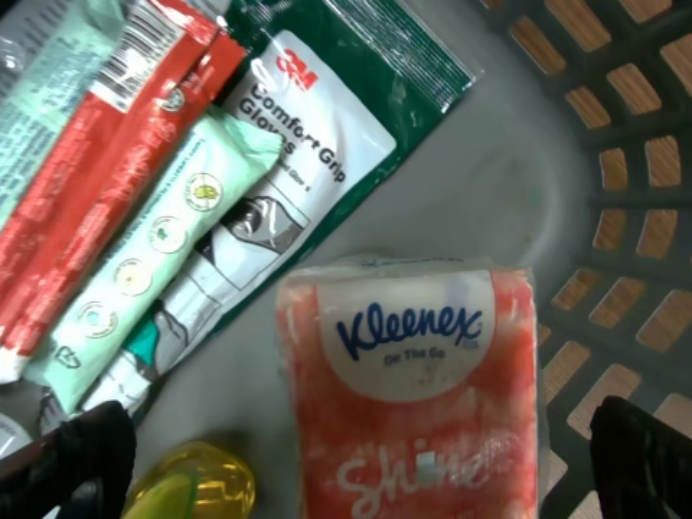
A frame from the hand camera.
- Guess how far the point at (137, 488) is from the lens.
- Roughly 7.6 inches from the viewpoint.
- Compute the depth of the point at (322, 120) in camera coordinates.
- 6.9 inches from the camera.
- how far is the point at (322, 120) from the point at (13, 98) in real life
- They're about 3.9 inches apart.
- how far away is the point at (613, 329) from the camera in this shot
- The point at (613, 329) sits about 6.3 inches away.
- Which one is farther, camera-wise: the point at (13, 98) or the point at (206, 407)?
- My answer is the point at (206, 407).
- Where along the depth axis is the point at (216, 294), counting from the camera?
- About 7.0 inches.
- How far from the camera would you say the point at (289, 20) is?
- That's 6.7 inches.
